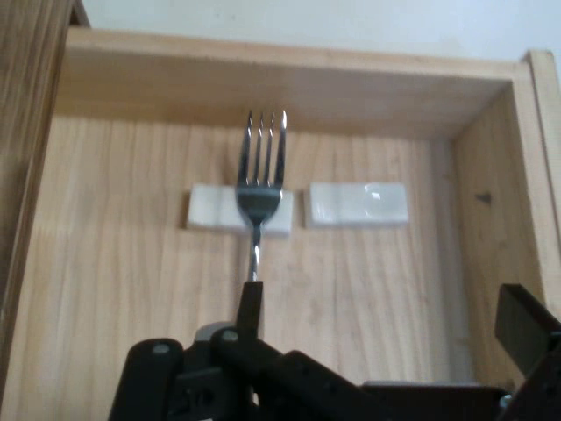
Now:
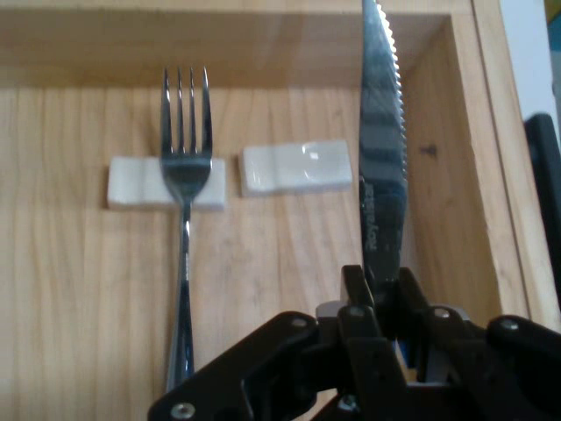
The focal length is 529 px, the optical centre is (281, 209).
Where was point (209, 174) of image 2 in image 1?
[278, 205]
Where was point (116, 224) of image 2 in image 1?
[191, 244]
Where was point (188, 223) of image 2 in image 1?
[257, 246]
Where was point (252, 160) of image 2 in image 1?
[318, 194]
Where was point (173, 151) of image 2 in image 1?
[248, 182]
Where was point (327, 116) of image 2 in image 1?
[386, 162]
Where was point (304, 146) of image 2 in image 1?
[366, 185]
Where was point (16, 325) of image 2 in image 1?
[95, 327]
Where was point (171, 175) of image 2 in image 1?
[244, 203]
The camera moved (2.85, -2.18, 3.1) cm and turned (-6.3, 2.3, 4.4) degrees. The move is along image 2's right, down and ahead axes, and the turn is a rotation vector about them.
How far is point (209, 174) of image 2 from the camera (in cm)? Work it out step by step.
In image 1: (278, 205)
Lens distortion: small
Corrected for the turn = (278, 205) rotated by (6.3, -2.3, -4.4) degrees = (254, 148)
Parallax in x = 254 - 209 = 45 px
Pixels from centre = 254 - 281 = -27 px
Depth = (focal length × move right - pixels from centre × move ahead) / parallax = (529 × 2.85 - (-27) × 3.1) / 45 = (1507.65 - (-83.7)) / 45 = 1591.35 / 45 = 35.4 cm
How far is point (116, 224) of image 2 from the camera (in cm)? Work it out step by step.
In image 1: (191, 244)
Lens distortion: small
Corrected for the turn = (191, 244) rotated by (6.3, -2.3, -4.4) degrees = (170, 194)
Parallax in x = 170 - 116 = 54 px
Pixels from centre = 170 - 281 = -111 px
Depth = (focal length × move right - pixels from centre × move ahead) / parallax = (529 × 2.85 - (-111) × 3.1) / 54 = (1507.65 - (-344.1)) / 54 = 1851.75 / 54 = 34.3 cm
